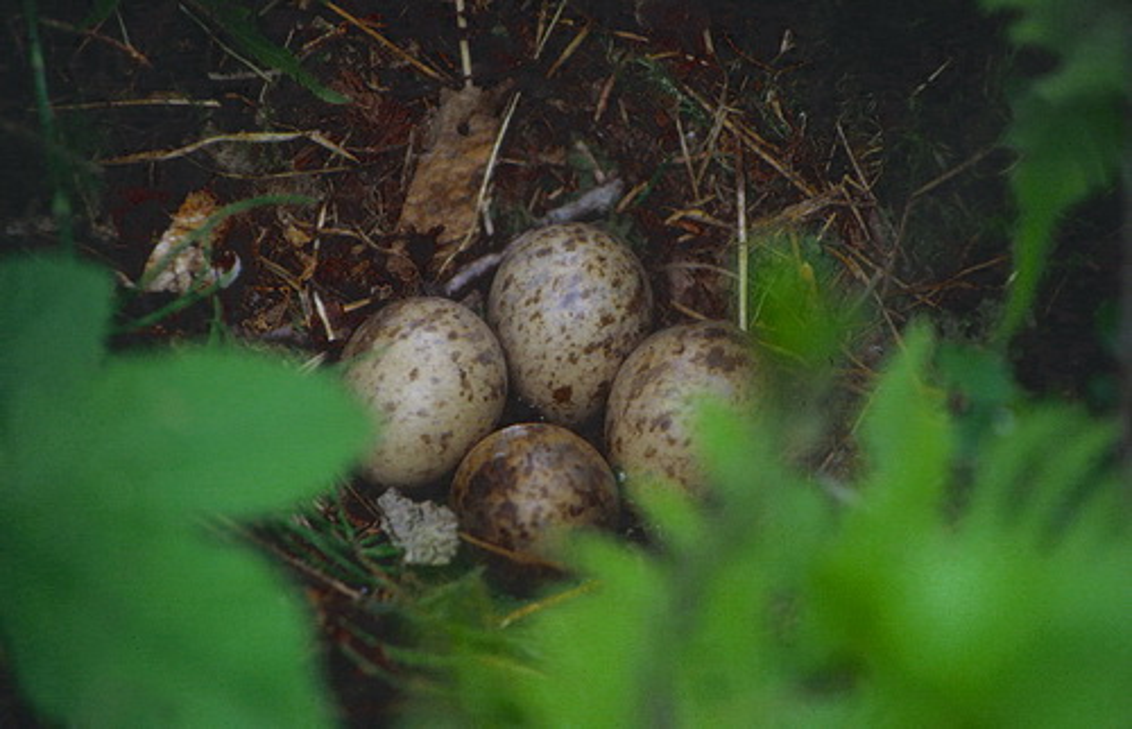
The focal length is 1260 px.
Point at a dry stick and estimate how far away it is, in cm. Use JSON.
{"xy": [229, 139], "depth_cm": 27.3}
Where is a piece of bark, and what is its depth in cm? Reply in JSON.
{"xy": [451, 168], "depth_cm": 30.0}
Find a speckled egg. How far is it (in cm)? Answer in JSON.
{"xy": [569, 318], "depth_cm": 27.7}
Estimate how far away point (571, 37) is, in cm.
29.4
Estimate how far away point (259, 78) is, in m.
0.280
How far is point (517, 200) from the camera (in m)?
0.303
